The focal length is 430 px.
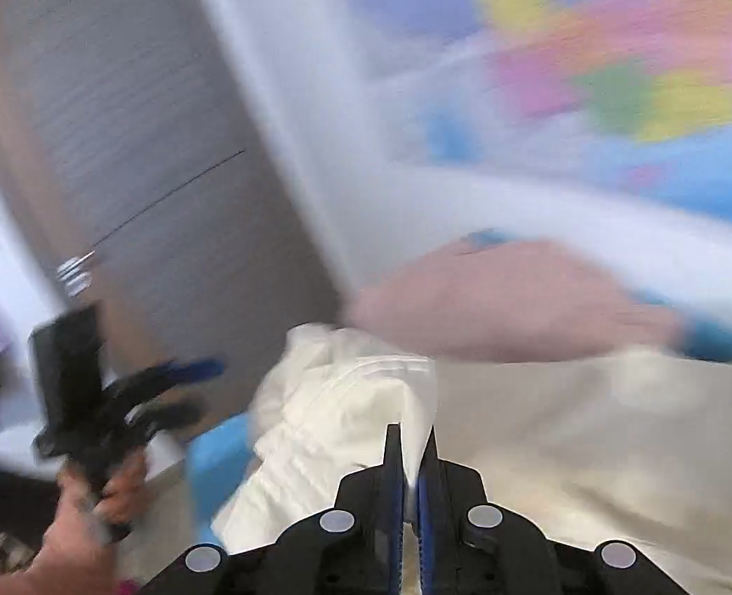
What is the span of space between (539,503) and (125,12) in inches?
63.40

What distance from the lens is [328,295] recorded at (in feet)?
5.06

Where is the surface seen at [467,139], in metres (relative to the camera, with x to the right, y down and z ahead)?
(0.127, -0.205, 0.523)

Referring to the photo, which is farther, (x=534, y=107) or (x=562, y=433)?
(x=534, y=107)

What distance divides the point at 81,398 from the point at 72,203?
4.229 feet

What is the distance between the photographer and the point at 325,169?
44.04 inches

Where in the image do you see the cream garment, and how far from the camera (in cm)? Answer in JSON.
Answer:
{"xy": [648, 504], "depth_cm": 22.2}

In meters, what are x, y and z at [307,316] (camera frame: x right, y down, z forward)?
(-0.208, 0.065, 1.542)

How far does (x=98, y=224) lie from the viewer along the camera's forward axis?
1.23m

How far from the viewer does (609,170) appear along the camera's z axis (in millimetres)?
336

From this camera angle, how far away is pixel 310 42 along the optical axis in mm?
775

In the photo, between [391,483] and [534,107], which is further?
[534,107]

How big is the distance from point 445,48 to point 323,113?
51.7cm

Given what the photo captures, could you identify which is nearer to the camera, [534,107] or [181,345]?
[534,107]

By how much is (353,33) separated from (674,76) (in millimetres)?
529

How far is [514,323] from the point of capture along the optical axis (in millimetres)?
413

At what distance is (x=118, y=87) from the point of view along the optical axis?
1.12 meters

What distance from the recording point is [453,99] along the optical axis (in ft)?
1.64
